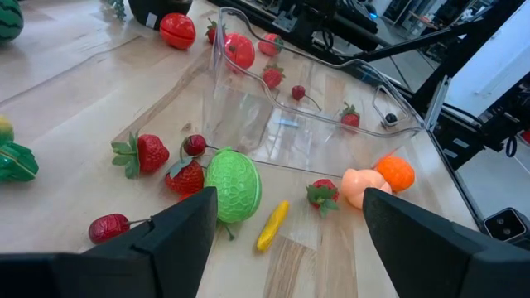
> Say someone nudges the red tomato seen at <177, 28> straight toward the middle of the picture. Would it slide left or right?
Right.
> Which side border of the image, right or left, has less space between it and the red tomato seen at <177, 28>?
Left.
